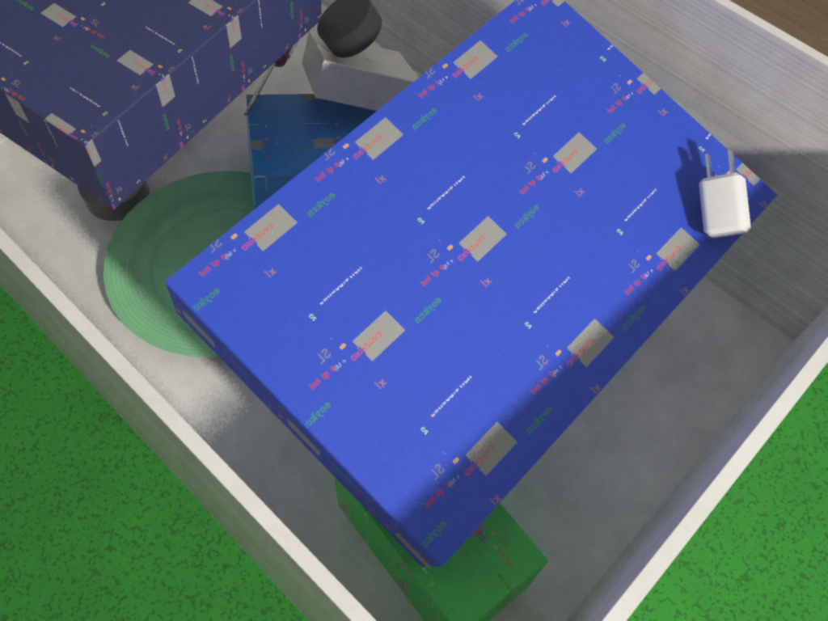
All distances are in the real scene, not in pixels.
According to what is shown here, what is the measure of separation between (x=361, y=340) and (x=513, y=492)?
191 mm

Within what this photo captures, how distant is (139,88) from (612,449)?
1.276 ft

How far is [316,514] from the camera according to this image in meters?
0.536

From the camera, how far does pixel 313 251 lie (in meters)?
0.434

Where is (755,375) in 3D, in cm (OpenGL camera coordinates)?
(25.5, -4.8, -59.9)

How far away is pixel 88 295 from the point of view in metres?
0.614

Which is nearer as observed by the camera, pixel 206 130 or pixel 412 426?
pixel 412 426

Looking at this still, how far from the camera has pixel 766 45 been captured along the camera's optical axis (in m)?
0.475

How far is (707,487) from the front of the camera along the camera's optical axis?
0.332 m

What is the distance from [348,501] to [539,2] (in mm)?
335

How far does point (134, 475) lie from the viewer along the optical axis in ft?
1.799

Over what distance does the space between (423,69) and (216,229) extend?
0.245 meters

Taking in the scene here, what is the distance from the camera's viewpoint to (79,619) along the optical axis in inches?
19.73

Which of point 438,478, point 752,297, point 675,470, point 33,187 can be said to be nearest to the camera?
point 438,478

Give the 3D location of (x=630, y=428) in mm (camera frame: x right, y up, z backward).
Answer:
(155, -84, -575)

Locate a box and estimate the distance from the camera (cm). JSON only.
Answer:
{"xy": [356, 74], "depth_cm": 58.7}

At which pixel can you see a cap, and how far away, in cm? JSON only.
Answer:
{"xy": [349, 27], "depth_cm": 57.3}

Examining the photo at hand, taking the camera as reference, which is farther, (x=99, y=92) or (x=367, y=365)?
(x=99, y=92)

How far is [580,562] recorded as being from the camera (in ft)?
1.727
